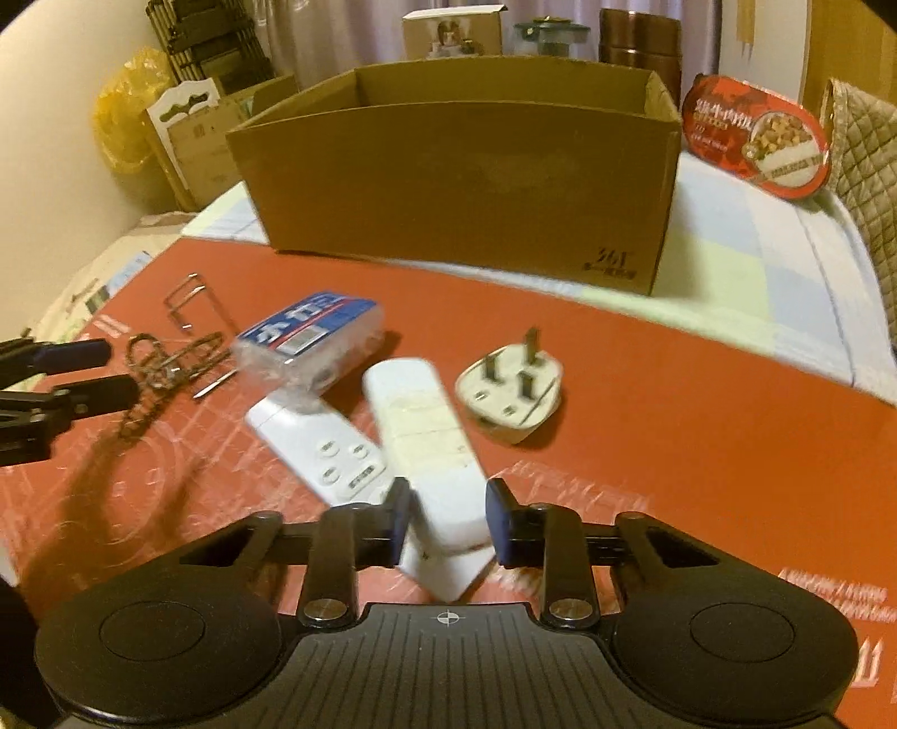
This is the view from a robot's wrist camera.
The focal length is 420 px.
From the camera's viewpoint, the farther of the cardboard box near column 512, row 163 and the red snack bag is the red snack bag.
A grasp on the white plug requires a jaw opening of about 0.054 metres.
